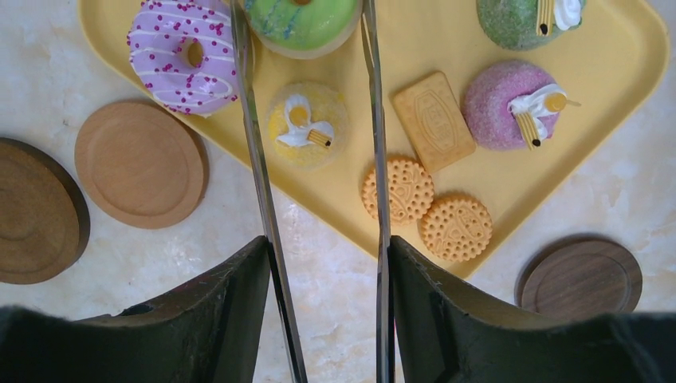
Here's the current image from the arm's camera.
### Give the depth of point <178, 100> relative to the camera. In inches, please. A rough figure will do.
8 inches

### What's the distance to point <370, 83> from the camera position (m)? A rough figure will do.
0.22 meters

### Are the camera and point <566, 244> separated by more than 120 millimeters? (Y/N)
Y

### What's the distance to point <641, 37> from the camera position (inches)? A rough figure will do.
8 inches

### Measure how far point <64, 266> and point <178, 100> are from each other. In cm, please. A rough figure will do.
17 centimeters

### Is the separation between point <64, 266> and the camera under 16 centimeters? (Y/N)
N

